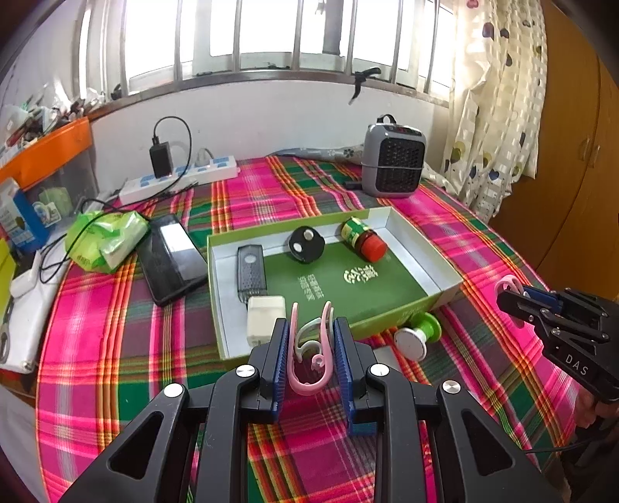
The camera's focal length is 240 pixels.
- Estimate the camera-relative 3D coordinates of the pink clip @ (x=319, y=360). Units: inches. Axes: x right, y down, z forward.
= 0.2, 1.8, 4.2
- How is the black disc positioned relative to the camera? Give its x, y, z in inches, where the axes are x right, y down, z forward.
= -0.1, -0.8, 10.3
